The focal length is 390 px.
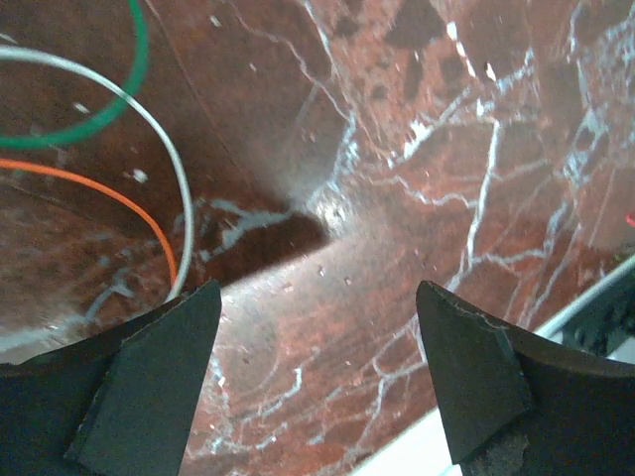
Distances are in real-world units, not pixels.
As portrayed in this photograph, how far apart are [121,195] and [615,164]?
0.301 meters

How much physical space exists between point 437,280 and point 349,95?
112 mm

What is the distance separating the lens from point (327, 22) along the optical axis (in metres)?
0.140

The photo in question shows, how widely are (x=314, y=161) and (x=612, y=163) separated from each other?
22.8cm

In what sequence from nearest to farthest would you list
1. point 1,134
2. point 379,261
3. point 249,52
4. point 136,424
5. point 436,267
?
point 136,424 → point 1,134 → point 249,52 → point 379,261 → point 436,267

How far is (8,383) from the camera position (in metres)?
0.051

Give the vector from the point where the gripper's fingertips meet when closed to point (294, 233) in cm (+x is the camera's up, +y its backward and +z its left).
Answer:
(2.0, -1.0, 0.4)

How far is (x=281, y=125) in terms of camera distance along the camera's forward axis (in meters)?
0.143

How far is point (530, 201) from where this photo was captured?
23.0 centimetres

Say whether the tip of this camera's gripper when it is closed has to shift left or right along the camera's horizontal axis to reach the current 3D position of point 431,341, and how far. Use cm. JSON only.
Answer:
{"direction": "right", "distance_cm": 4.6}

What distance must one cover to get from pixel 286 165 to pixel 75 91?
71mm

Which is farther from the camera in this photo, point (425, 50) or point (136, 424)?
point (425, 50)

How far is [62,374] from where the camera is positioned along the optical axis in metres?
0.062

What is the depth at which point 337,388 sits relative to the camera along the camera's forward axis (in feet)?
0.661

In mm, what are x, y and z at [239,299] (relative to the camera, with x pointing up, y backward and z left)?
(-25, -158, 32)

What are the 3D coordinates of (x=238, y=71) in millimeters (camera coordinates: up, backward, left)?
(57, -130, 27)

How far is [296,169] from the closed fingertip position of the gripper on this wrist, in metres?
0.045

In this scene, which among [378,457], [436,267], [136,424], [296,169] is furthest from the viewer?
[378,457]

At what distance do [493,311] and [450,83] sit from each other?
14.7cm

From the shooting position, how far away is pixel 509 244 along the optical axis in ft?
0.765

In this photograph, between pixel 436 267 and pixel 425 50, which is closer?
pixel 425 50

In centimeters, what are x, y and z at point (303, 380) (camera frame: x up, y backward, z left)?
(-6.9, -18.8, 0.8)

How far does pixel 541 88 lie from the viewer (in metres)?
0.204

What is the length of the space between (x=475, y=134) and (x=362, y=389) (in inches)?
5.73

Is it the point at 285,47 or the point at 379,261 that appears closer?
the point at 285,47

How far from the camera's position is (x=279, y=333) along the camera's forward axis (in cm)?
17.3

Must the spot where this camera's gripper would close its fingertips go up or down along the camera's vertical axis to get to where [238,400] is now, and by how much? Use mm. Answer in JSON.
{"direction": "down", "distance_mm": 54}
